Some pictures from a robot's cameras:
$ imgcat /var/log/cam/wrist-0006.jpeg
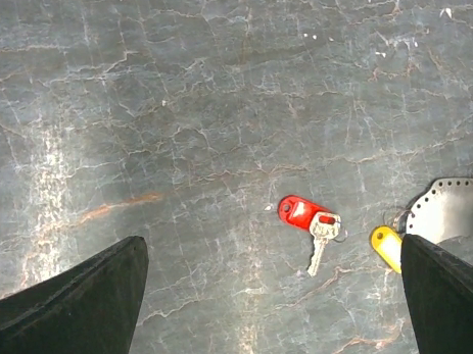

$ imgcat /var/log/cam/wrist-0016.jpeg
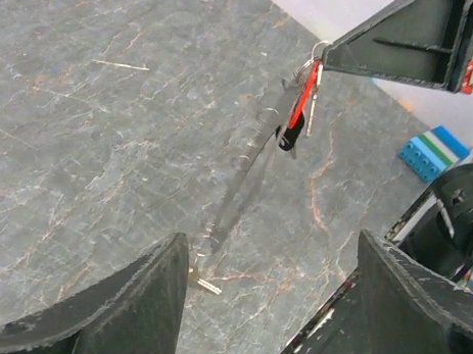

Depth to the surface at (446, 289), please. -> ~90 mm.
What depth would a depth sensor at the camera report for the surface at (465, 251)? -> ~435 mm.
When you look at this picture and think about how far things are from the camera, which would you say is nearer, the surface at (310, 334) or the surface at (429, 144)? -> The surface at (310, 334).
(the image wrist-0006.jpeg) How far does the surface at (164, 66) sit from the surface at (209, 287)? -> ~160 mm.
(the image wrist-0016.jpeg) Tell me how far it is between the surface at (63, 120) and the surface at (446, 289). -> ~477 mm.
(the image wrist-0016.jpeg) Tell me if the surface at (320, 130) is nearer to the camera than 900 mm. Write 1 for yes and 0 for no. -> 1
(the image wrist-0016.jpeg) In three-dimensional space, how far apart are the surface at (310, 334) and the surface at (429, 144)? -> ~361 mm.
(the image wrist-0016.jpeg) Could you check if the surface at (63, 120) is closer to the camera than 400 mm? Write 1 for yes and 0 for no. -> 0
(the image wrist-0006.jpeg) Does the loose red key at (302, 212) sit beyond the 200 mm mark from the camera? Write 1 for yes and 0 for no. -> 1
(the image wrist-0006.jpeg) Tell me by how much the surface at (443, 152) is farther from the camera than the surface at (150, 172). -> ~56 mm.
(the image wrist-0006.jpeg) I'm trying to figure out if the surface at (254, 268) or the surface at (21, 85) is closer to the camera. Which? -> The surface at (21, 85).
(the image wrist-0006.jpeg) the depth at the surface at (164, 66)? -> ~303 mm.
